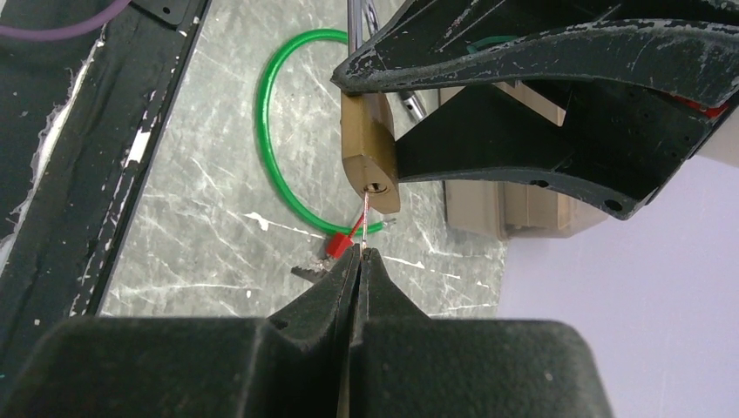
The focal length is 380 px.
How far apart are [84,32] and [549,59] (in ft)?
1.20

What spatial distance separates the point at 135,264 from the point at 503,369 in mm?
398

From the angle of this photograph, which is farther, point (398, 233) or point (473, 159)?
point (398, 233)

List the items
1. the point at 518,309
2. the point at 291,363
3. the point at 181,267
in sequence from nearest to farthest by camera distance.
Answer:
1. the point at 291,363
2. the point at 181,267
3. the point at 518,309

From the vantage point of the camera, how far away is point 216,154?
397 mm

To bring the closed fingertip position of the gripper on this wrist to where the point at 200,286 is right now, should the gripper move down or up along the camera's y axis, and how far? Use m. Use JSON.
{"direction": "down", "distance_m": 0.064}

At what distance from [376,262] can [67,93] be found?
0.33m

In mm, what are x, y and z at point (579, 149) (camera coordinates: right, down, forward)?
(93, -26, 171)

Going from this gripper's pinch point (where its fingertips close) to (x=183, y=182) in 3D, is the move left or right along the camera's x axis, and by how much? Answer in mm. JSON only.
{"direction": "left", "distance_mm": 187}

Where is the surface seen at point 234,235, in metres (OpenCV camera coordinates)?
(-0.155, 0.031, 0.414)

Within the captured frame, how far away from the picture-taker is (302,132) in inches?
18.42

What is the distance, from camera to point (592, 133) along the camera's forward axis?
0.548ft

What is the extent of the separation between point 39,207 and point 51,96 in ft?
0.30

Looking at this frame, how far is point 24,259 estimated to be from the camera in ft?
0.97

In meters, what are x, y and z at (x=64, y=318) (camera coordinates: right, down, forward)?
(-0.263, 0.093, 0.314)

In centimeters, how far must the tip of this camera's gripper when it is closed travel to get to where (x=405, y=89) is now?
6.5

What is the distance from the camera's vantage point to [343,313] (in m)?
0.09

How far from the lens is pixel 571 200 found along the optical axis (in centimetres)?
53.5

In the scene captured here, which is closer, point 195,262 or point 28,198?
point 28,198

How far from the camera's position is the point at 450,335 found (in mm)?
33

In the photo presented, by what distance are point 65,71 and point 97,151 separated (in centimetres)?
6.6

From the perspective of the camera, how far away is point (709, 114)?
0.404ft

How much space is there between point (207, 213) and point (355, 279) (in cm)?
33.2

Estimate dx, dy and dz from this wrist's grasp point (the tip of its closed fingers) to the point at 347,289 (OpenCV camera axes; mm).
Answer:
(-2, 3, -51)

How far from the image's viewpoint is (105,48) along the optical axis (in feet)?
1.07

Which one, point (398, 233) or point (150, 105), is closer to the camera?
point (150, 105)

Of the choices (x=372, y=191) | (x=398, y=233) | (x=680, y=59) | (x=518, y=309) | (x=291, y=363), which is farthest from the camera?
(x=518, y=309)
